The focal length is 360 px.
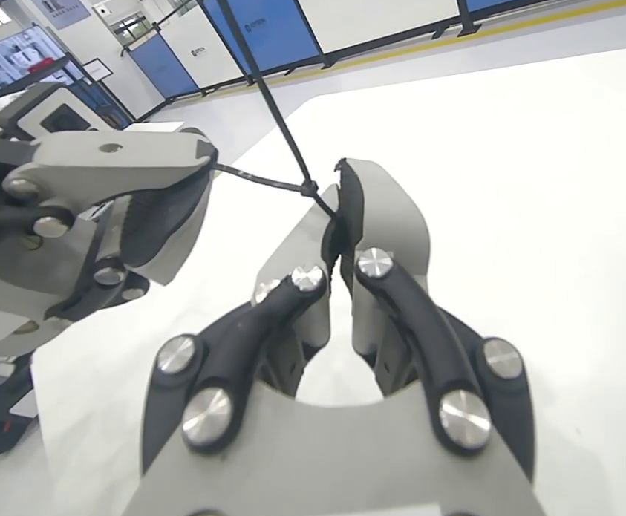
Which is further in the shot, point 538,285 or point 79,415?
point 79,415

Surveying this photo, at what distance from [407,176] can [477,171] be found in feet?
0.23

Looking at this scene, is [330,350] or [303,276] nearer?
[303,276]

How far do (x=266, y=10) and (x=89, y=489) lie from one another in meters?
3.38

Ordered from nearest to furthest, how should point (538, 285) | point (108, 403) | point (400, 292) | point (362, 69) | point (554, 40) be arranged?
point (400, 292) < point (538, 285) < point (108, 403) < point (554, 40) < point (362, 69)

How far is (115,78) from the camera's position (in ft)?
15.26

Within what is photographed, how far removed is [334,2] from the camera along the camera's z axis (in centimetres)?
224.4

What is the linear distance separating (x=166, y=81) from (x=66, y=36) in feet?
4.05

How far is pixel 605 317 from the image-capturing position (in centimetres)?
17.3

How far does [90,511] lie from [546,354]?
0.976ft

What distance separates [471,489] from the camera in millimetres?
55

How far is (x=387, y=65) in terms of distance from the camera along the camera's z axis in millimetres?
2109

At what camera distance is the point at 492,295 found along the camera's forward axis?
0.21 metres

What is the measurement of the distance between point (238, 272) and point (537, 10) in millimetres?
2356

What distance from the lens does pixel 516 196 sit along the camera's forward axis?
0.24 m

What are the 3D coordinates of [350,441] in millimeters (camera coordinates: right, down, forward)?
(7, 28, 59)

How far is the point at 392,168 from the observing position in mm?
347

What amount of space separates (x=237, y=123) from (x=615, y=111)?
2.97 metres

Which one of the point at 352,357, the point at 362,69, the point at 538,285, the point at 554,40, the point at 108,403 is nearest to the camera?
the point at 538,285

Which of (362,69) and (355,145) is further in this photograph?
(362,69)

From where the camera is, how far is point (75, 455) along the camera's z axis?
30.5 cm

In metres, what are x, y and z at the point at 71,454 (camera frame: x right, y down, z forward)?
(-0.179, 0.141, 0.308)

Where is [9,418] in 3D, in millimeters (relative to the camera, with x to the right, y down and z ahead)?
(-1077, 543, 1455)
